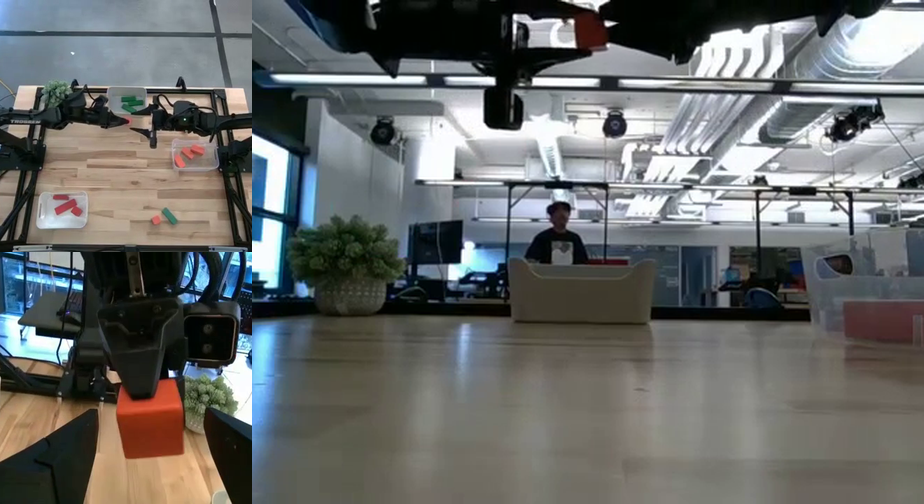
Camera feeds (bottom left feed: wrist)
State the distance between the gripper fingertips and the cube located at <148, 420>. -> Close to 4 mm.
